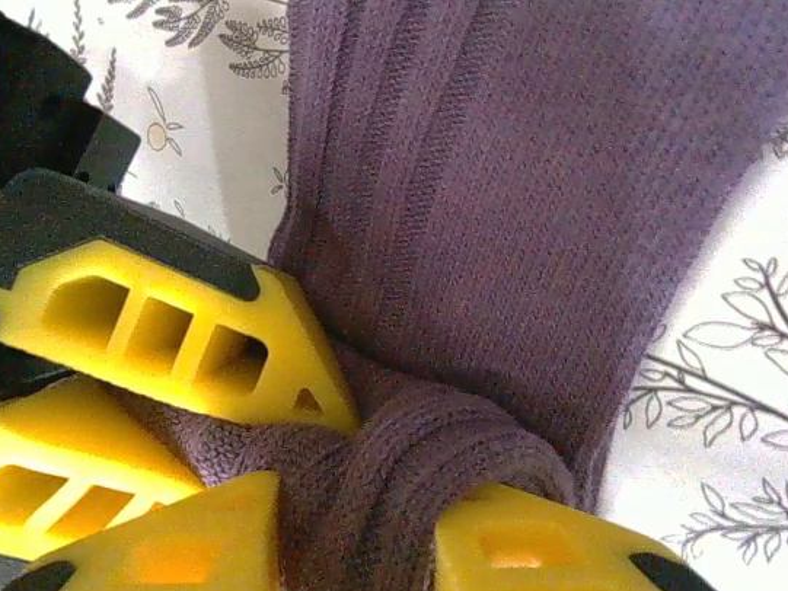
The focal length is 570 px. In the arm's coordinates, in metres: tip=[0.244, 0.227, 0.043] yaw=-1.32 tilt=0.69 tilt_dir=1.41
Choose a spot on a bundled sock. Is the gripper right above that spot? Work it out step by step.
Bundled sock: pixel (533, 109)
Where the gripper would land: (349, 494)
Gap right in the picture ≈ 0.016 m
Gap up in the picture ≈ 0.063 m
Picture right, in the arm's axes = (cos(yaw), sin(yaw)) = (cos(-1.32), sin(-1.32)) = (0.248, -0.969)
Picture up, in the arm's axes = (-sin(yaw), cos(yaw)) = (0.969, 0.248)
Move = gap right × picture right + gap up × picture up = 0.016 × (0.248, -0.969) + 0.063 × (0.969, 0.248) = (0.065, 0.000) m
Target = tip + move = (0.244, 0.227) + (0.065, 0.000) = (0.309, 0.227) m
Length of the move = √(0.065² + 0.000²) = 0.065 m
Lined up (within 0.02 m)? 0.065 ≥ 0.02, so no
